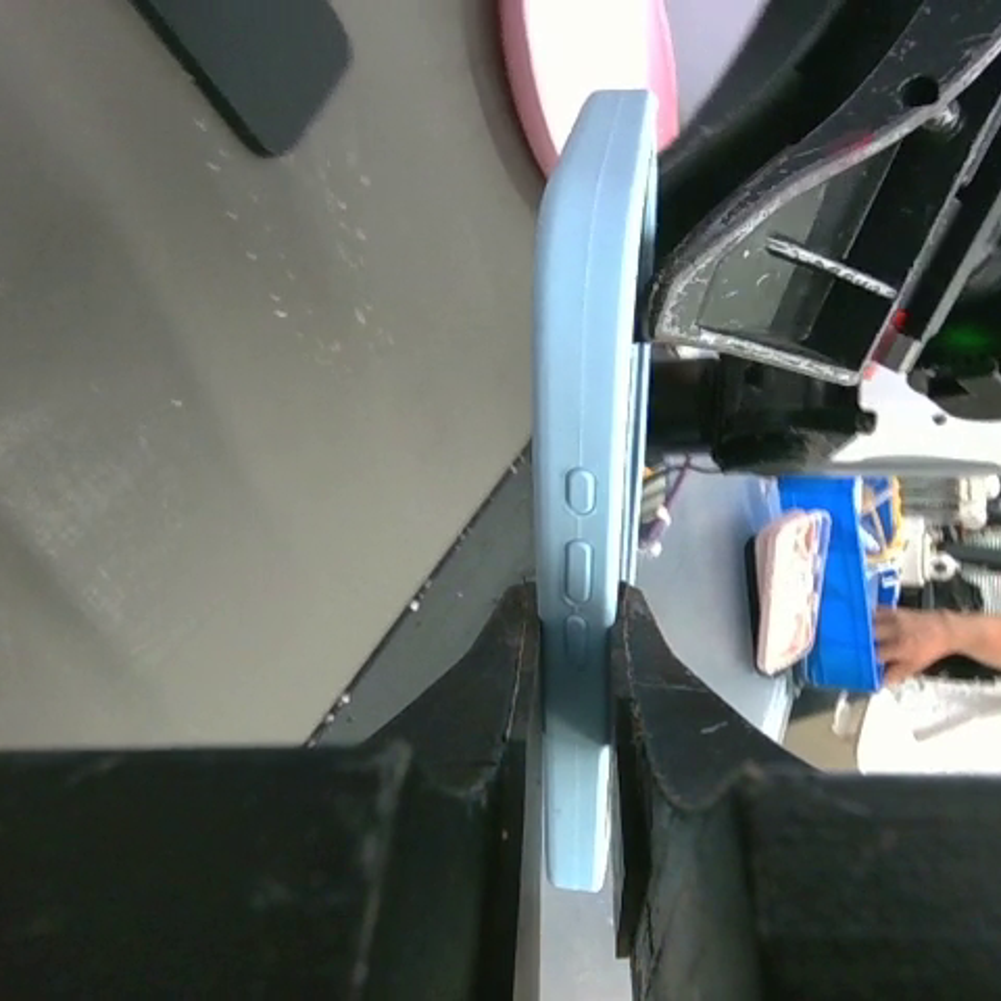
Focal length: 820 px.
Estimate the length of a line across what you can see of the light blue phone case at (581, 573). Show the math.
Actual size ≈ 12.6 cm
Edges: (569, 886), (601, 92)
Apparent size = √((601 - 569)² + (886 - 92)²) = 795 px
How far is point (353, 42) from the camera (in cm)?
32.1
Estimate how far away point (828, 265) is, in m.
0.182
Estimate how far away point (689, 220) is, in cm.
17.4
